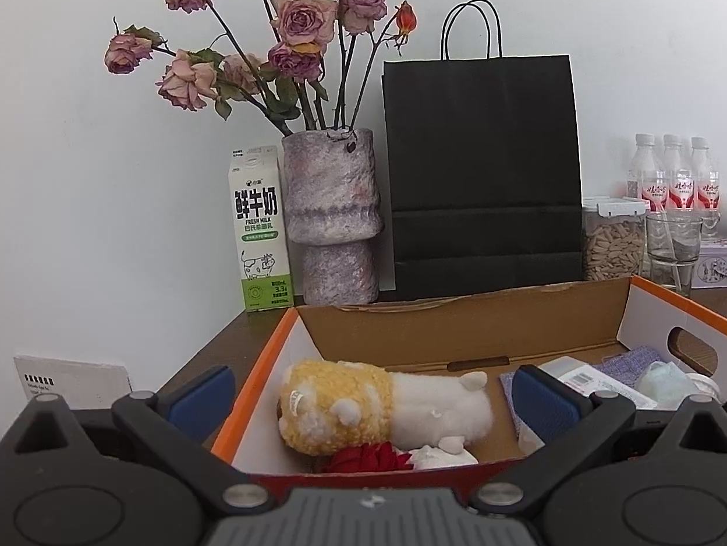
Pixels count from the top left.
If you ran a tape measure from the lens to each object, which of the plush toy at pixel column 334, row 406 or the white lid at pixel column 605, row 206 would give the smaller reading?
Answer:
The plush toy.
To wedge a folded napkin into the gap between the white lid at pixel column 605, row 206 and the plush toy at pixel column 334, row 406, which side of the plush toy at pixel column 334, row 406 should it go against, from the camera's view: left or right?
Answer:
Right.
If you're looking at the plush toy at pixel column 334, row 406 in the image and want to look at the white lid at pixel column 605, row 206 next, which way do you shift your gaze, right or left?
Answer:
Right.
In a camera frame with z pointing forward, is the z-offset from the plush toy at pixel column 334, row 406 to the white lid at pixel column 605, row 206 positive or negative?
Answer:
Positive.
